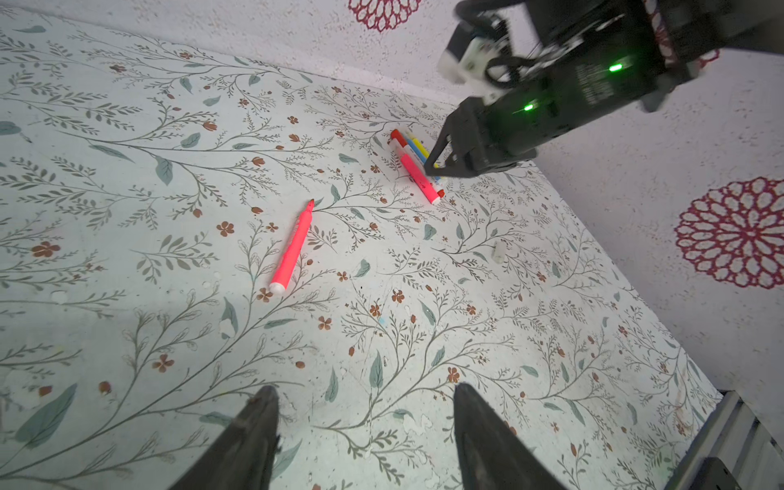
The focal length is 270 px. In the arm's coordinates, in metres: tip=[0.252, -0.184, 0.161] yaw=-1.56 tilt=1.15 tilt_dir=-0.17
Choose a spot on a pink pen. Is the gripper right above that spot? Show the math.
Pink pen: pixel (293, 250)
Spot straight below the gripper: (289, 437)
Gap right in the image ~ -0.022 m
Gap up in the image ~ 0.147 m
Image right, in the arm's axes = (cos(yaw), sin(yaw)) = (cos(-1.56), sin(-1.56)) = (0.011, -1.000)
Image up, in the arm's axes = (-sin(yaw), cos(yaw)) = (1.000, 0.011)
Move = gap right * image right + gap up * image up = -0.022 * (0.011, -1.000) + 0.147 * (1.000, 0.011) = (0.147, 0.024) m
New position = tip + move = (0.252, -0.184) + (0.147, 0.024) = (0.399, -0.160) m
Distance to move = sqrt(0.147**2 + 0.024**2) = 0.149 m
Lined up (within 0.02 m)? 0.149 >= 0.02, so no
